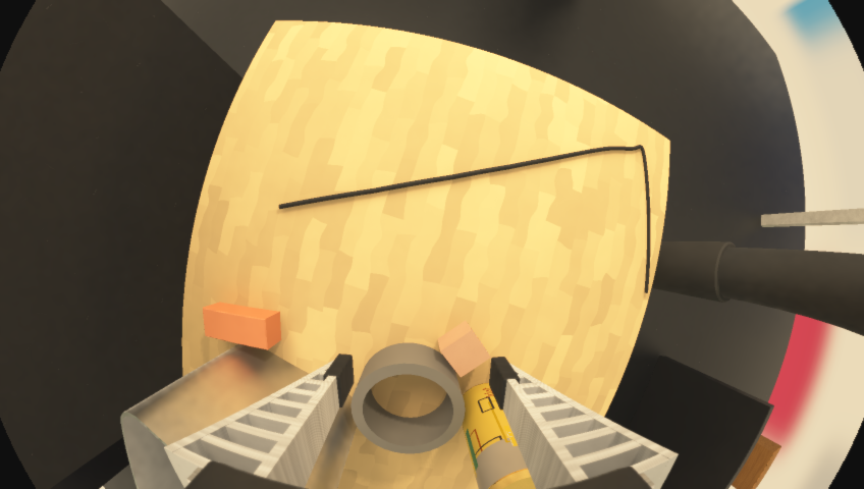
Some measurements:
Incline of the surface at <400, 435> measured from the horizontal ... 90°
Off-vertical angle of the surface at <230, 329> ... 90°
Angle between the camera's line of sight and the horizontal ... 87°
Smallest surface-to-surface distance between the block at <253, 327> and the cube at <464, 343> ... 15.5 cm
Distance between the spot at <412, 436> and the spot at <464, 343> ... 10.5 cm
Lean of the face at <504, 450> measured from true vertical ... 0°
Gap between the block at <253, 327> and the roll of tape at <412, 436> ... 8.8 cm
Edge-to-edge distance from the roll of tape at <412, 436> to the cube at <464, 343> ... 0.4 cm
